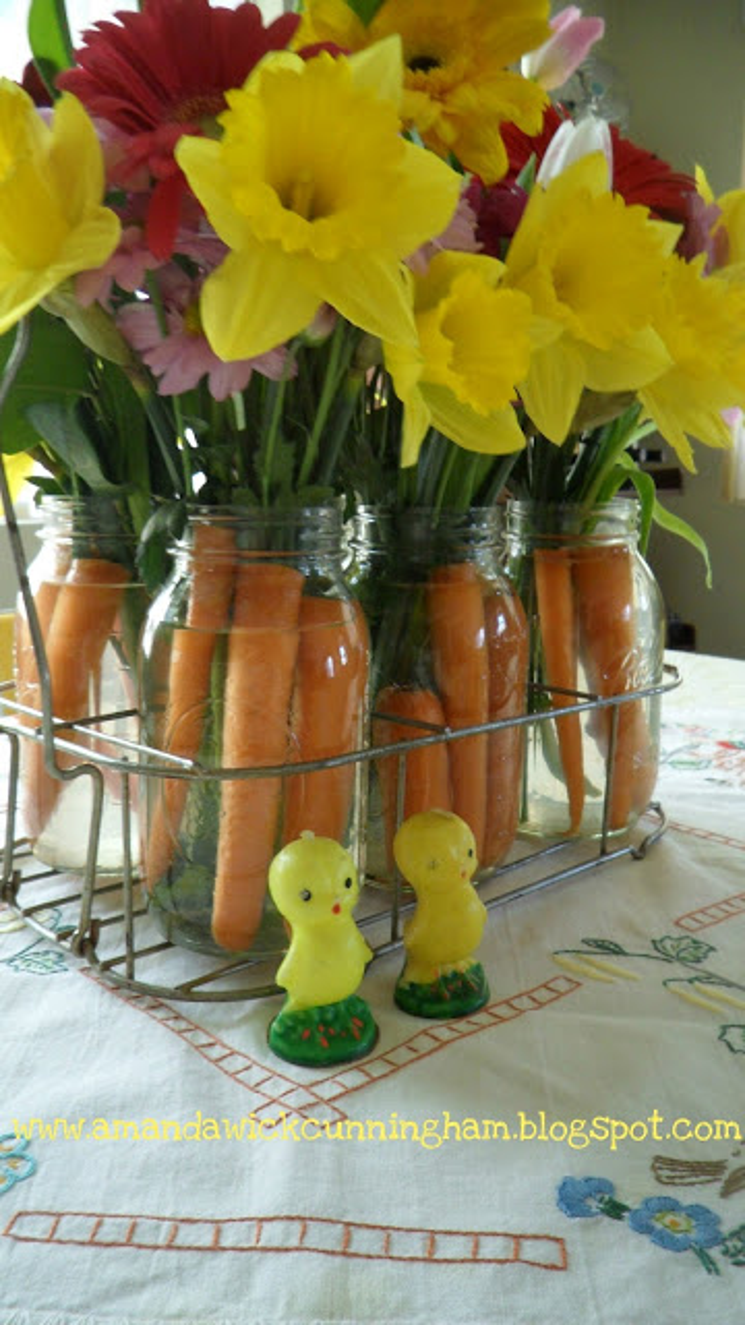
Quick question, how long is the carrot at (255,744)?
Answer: Roughly 0.145 m.
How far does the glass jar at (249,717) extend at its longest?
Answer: About 0.166 m.
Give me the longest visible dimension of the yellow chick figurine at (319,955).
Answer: close to 0.080 m
